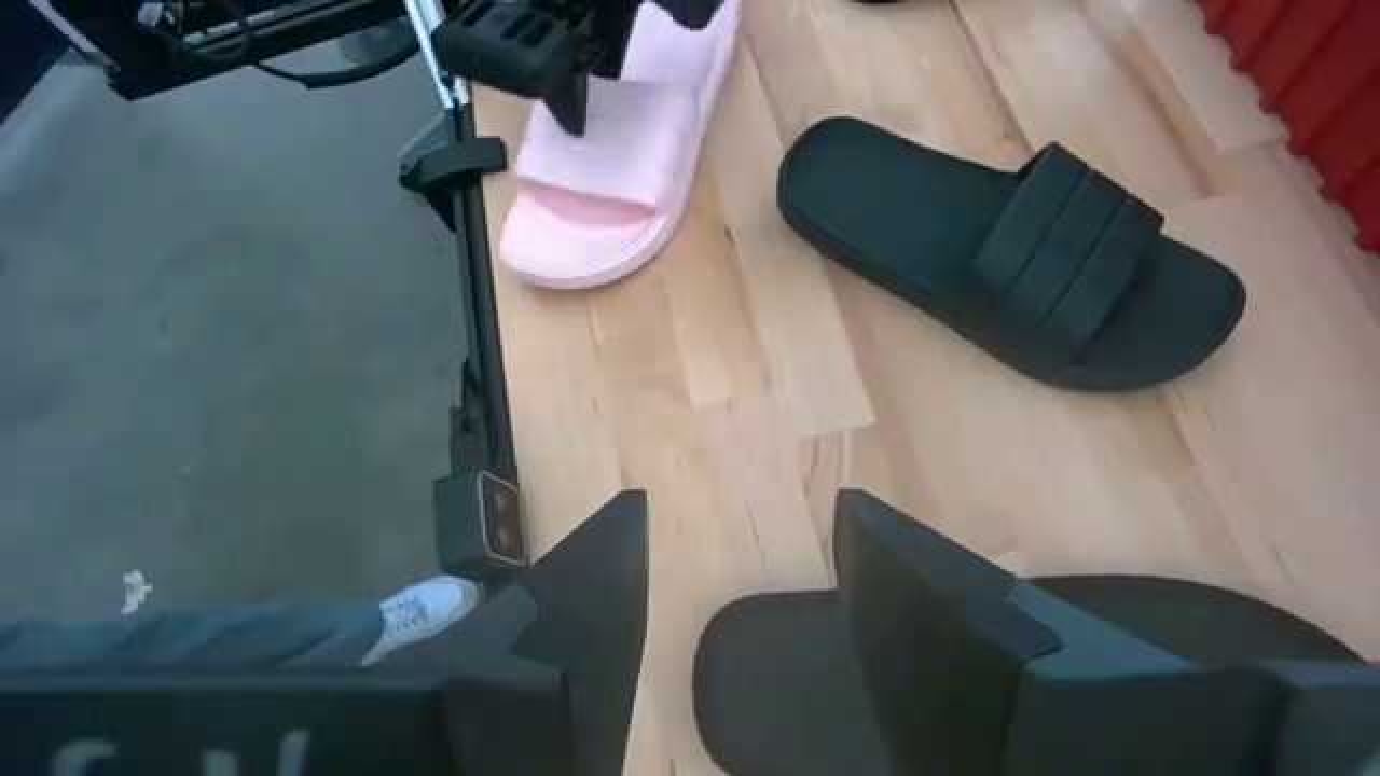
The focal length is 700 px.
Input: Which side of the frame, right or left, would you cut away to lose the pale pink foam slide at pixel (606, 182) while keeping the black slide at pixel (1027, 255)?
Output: left
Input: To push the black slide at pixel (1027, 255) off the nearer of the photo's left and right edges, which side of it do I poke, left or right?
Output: left
